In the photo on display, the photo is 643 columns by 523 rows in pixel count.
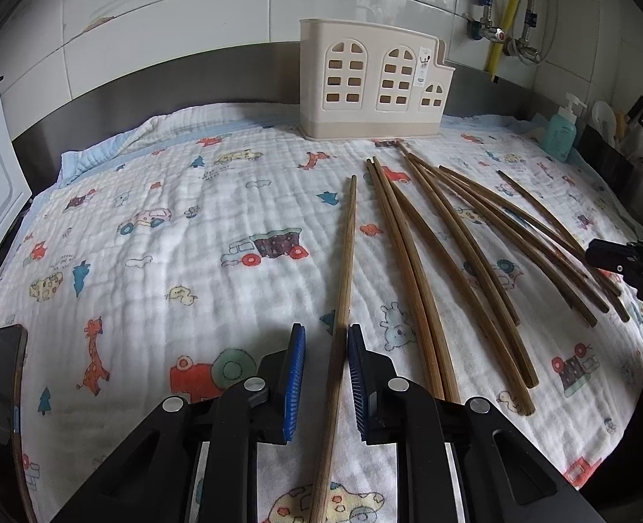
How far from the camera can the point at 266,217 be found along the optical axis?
7.46 inches

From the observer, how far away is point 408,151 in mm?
277

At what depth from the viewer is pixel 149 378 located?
0.347ft

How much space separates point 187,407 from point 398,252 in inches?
5.64

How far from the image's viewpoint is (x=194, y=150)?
27.0 centimetres

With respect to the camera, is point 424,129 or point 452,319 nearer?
point 452,319

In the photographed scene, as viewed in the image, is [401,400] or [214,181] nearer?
[401,400]

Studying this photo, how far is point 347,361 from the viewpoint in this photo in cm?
11.3

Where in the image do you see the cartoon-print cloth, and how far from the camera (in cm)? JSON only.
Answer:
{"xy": [149, 252], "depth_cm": 16.2}

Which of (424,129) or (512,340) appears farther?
(424,129)

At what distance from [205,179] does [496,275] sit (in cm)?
25.1

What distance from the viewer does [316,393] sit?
0.363 ft

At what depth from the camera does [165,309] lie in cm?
13.4

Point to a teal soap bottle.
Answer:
[561,130]

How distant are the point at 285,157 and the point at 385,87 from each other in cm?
13.9

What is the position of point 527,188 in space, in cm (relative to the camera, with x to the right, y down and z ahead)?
(25.5, -9.2, 25.5)

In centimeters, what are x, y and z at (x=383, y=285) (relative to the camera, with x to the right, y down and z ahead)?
(3.5, 1.4, 15.3)

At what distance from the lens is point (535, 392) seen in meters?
0.102

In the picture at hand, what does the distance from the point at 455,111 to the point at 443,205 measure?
1.267 ft
